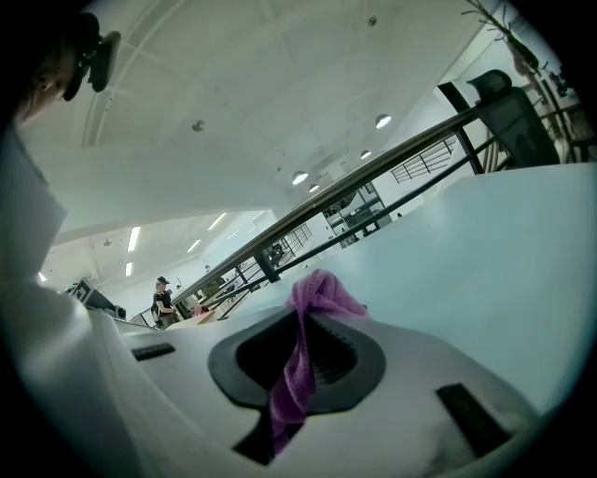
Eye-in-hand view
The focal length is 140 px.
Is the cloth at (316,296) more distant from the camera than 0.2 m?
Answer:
no
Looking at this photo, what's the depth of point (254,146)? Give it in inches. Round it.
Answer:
The camera is 122 in from point (254,146).
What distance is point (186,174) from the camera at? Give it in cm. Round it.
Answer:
Looks like 218 cm.
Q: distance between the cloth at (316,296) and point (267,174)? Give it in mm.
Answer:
4759 mm or so.
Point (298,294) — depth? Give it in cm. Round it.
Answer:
Roughly 11 cm.
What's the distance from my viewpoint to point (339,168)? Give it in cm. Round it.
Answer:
Estimated at 575 cm.
